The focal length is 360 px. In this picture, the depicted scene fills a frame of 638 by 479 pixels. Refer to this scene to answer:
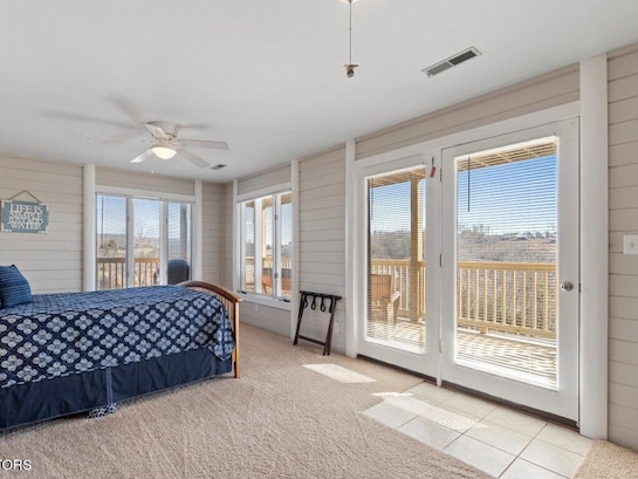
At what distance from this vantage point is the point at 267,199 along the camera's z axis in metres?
5.70

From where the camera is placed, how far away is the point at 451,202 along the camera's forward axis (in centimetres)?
326

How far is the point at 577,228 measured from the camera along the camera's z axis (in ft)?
8.47

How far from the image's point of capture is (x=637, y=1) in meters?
1.93

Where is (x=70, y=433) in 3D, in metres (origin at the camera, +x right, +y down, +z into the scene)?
(-1.68, 1.31, 2.34)

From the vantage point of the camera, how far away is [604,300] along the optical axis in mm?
2446

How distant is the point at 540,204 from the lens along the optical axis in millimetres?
2796

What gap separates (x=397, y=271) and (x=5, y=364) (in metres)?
3.27

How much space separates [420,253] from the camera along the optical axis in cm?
354

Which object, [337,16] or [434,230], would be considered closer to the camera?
[337,16]

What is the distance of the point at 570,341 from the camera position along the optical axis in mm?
2617

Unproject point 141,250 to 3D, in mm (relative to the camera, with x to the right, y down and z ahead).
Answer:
(-2869, 168, 5602)

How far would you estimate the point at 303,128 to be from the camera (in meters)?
3.73

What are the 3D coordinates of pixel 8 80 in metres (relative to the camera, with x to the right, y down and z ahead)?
(-2.31, -1.18, 2.53)

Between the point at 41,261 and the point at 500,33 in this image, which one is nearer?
the point at 500,33

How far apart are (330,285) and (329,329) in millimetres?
540

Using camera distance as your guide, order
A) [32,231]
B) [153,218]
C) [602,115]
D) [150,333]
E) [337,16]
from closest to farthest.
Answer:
[337,16], [602,115], [150,333], [32,231], [153,218]

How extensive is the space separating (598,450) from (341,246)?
2738mm

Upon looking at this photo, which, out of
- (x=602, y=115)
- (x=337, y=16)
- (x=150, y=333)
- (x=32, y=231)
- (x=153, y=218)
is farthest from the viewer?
(x=153, y=218)

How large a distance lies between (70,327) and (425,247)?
3.02 m

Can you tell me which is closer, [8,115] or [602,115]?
[602,115]

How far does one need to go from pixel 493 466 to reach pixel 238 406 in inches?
69.8

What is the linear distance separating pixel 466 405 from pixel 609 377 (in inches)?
38.2
